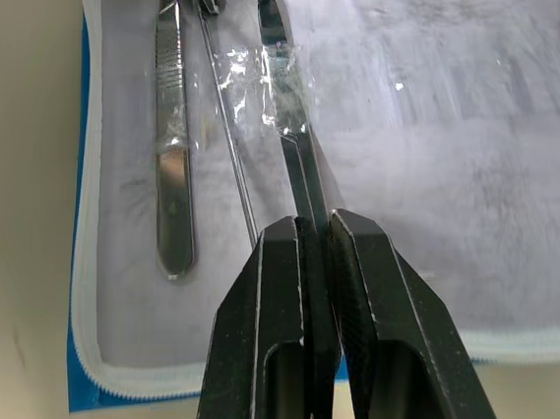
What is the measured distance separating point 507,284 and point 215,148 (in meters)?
0.095

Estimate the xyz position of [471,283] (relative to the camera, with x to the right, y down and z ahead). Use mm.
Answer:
(54, 21, 109)

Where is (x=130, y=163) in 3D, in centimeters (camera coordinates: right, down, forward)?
(-4.7, -1.4, 12.0)

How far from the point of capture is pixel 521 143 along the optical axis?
0.115 metres

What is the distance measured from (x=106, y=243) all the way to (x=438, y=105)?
0.361 feet

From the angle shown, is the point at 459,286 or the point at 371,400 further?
the point at 459,286

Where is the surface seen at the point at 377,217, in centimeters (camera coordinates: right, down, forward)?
(2.9, 0.2, 11.4)

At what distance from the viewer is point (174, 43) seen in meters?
0.127

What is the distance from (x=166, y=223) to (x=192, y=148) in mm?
25

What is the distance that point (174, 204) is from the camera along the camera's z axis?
0.383 feet

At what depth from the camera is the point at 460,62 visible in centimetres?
12.1

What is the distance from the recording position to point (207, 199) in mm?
118

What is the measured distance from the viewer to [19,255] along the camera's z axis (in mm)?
122

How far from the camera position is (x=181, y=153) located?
0.119 m

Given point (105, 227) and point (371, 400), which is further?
point (105, 227)

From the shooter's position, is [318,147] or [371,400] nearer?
[371,400]

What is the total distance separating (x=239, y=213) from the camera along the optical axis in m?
0.116

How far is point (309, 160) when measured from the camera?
0.115 metres

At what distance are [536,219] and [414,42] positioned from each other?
0.066 meters

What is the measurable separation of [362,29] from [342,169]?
0.048m

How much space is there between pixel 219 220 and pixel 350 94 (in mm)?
57
